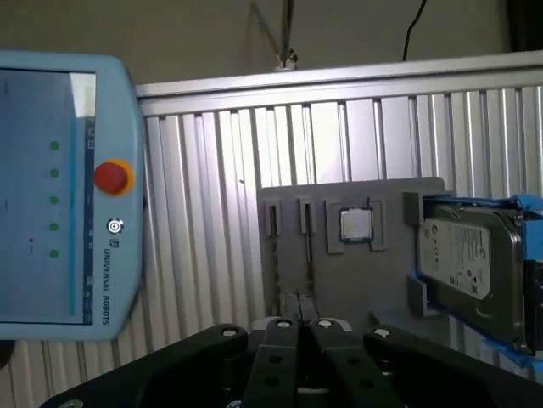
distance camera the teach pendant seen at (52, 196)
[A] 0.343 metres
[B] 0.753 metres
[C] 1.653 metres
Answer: [A]
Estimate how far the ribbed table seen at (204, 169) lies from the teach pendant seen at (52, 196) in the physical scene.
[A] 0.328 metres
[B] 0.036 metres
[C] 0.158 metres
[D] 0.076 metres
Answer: [C]
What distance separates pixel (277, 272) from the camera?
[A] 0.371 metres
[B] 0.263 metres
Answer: [A]
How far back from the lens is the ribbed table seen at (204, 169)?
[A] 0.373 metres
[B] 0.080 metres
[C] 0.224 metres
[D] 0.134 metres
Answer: [A]
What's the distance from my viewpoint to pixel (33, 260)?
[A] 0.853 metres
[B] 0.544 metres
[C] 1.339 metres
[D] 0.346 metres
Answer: [D]
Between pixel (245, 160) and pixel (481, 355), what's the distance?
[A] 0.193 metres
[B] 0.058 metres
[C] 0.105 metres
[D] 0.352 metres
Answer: [D]
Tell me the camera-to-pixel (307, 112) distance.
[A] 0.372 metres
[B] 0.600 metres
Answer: [A]
